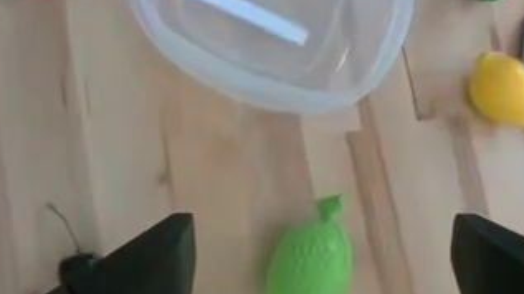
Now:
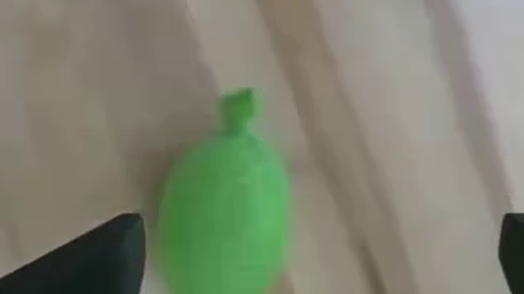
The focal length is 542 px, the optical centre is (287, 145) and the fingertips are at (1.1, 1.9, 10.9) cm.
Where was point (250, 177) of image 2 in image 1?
[331, 247]
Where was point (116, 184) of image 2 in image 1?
[245, 240]
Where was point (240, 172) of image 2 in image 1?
[325, 243]
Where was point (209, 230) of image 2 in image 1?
[301, 274]
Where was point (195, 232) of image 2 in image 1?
[293, 273]
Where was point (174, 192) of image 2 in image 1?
[281, 250]
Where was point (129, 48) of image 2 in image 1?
[268, 161]
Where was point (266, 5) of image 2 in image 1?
[353, 148]
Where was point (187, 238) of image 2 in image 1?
[287, 277]
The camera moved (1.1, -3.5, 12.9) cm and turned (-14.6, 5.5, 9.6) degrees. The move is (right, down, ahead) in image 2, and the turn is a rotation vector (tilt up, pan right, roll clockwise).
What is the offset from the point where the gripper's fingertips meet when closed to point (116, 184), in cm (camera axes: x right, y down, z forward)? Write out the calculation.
Match in image 1: (245, 240)
Lens distortion: small
Corrected for the turn = (245, 240) rotated by (14.6, -5.5, -9.6) degrees = (198, 112)
Parallax in x = 198 - 116 = 82 px
Pixels from centre = 198 - 287 = -89 px
Depth = (focal length * move right - pixels from centre * move ahead) / parallax = (542 * 1.1 - (-89) * 12.9) / 82 = (596.2 - (-1148.1)) / 82 = 1744.3 / 82 = 21.3 cm
Right of the camera = (x - centre x) * depth / focal length = (116 - 287) * 21.3 / 542 = -6.7 cm
Down from the camera = (y - centre y) * depth / focal length = (184 - 145) * 21.3 / 542 = 1.5 cm
From the fingertips = (right, down, depth) - fingertips = (-6.7, 1.5, 21.3) - (1.1, 1.9, 10.9) = (-7.8, -0.4, 10.4) cm
Between the fingers? no
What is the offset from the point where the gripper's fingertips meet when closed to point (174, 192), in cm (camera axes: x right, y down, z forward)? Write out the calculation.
Match in image 1: (281, 250)
Lens distortion: small
Corrected for the turn = (281, 250) rotated by (14.6, -5.5, -9.6) degrees = (235, 115)
Parallax in y = 115 - 192 = -77 px
Pixels from centre = 115 - 145 = -30 px
Depth = (focal length * move down - pixels from centre * move ahead) / parallax = (542 * (-3.5) - (-30) * 12.9) / (-77) = (-1897 - (-387)) / (-77) = -1510 / (-77) = 19.6 cm
Right of the camera = (x - centre x) * depth / focal length = (174 - 287) * 19.6 / 542 = -4.1 cm
Down from the camera = (y - centre y) * depth / focal length = (192 - 145) * 19.6 / 542 = 1.7 cm
From the fingertips = (right, down, depth) - fingertips = (-4.1, 1.7, 19.6) - (1.1, 1.9, 10.9) = (-5.2, -0.2, 8.7) cm
Between the fingers? no
